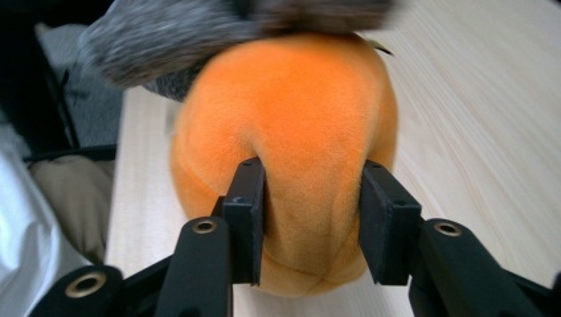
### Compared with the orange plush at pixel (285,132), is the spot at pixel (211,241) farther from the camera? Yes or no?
No

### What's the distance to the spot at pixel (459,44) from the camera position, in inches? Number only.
13.7

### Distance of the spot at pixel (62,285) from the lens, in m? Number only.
0.052

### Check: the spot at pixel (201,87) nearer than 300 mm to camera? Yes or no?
Yes

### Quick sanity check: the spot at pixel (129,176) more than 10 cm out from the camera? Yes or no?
Yes

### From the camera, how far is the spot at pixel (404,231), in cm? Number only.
7.2

